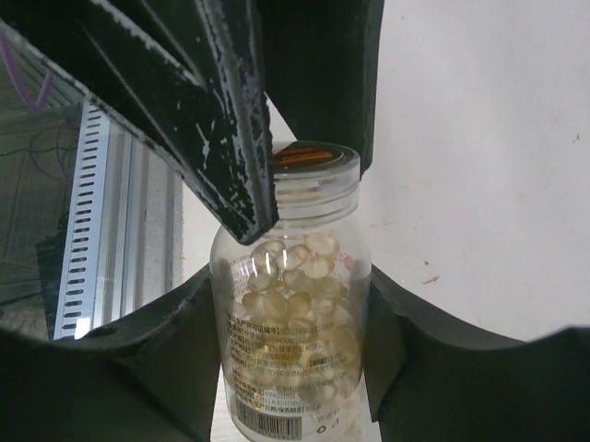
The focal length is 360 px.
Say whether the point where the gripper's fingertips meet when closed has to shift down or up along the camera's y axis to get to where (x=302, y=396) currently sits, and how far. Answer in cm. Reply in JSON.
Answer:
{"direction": "down", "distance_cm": 3.4}

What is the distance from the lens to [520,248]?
32.7 centimetres

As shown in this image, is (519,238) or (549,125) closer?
(519,238)

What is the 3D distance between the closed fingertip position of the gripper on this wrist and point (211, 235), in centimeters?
22.6

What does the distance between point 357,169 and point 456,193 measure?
0.949 feet

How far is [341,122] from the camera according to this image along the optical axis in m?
0.111

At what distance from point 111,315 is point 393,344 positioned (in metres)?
0.329

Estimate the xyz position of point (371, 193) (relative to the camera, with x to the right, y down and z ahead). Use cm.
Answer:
(7.5, -3.0, 35.9)

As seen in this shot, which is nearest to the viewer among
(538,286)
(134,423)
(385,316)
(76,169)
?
(134,423)

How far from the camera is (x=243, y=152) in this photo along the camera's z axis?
7.4 cm

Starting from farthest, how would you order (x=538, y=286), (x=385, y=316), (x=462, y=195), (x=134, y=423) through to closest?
(x=462, y=195), (x=538, y=286), (x=385, y=316), (x=134, y=423)

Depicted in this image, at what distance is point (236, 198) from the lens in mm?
82

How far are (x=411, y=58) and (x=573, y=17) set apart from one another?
192 mm

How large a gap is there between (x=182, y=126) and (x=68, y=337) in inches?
13.84

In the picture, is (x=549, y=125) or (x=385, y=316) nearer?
(x=385, y=316)

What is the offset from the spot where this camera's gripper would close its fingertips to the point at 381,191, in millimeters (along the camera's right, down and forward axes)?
(86, -49, 209)

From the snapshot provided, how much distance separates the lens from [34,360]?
42mm

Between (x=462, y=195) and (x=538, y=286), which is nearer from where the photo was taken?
(x=538, y=286)

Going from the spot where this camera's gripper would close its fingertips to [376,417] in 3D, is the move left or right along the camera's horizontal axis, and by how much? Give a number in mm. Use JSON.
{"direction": "right", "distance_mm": 26}

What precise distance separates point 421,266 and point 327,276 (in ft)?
0.848

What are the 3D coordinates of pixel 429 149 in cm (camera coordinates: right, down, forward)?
(13.7, -7.7, 37.0)

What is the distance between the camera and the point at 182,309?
9.0 centimetres

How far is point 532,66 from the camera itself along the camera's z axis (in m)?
0.394

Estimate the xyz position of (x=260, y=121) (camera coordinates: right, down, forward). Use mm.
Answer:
(-7, -21, 73)

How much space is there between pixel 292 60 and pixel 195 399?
0.104 m

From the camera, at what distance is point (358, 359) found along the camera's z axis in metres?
0.116

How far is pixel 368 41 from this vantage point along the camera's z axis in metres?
0.098
